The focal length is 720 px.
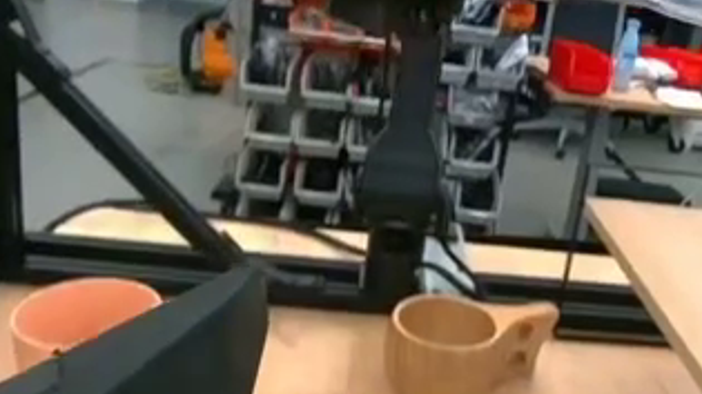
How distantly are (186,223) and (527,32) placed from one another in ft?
5.711

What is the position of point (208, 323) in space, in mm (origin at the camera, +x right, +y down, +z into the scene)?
(-17, 15, 91)

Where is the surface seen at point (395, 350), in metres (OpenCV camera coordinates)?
(0.037, 0.119, 0.565)

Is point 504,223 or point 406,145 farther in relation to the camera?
point 504,223

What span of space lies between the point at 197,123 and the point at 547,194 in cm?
184.7

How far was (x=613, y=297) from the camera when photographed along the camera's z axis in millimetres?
728

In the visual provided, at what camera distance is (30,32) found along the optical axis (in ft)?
2.081

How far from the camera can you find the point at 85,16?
560.7 cm

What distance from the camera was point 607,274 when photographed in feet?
2.588

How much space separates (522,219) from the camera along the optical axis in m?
3.049

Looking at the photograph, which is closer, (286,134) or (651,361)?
(651,361)

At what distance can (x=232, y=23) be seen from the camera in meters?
2.648

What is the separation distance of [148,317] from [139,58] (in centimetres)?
524.7

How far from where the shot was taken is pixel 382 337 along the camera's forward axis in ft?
2.176

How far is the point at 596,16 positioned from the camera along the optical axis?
354.7 centimetres

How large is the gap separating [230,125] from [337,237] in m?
3.144

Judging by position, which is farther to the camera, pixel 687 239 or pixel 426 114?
pixel 426 114

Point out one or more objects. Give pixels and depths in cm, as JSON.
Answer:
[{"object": "tan handled mug", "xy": [455, 352], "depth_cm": 53.8}]
